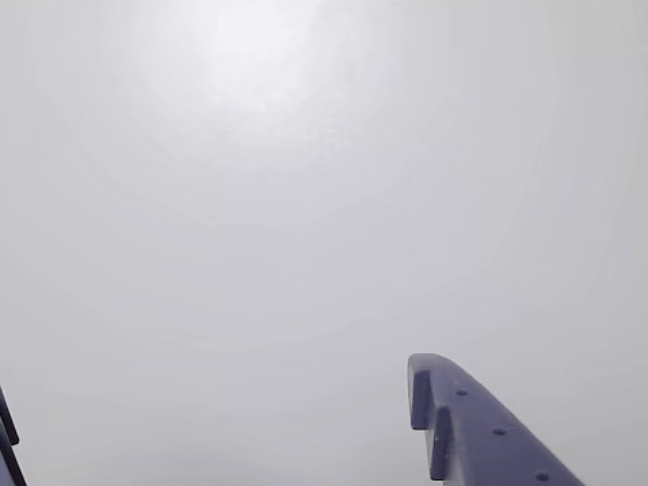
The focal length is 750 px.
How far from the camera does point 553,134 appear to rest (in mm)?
258

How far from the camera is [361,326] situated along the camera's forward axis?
25.9cm

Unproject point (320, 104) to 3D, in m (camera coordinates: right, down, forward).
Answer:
(-0.001, -0.049, 0.260)

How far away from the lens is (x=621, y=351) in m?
0.26

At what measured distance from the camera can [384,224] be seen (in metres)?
0.26

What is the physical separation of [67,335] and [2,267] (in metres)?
0.04

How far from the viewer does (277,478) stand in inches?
10.26

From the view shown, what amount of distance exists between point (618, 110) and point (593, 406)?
0.11 meters

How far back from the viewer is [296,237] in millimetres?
260

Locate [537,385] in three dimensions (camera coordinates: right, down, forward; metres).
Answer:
(0.077, 0.052, 0.258)

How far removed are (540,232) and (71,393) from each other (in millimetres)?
183

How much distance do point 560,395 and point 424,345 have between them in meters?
0.06

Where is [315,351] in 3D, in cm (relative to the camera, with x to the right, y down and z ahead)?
(-0.3, 3.8, 26.0)

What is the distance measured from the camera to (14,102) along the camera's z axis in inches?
10.34

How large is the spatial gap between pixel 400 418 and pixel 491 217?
0.258ft

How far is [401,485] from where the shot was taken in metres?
0.26

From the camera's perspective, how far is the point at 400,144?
0.26 m

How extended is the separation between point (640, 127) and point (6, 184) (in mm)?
243
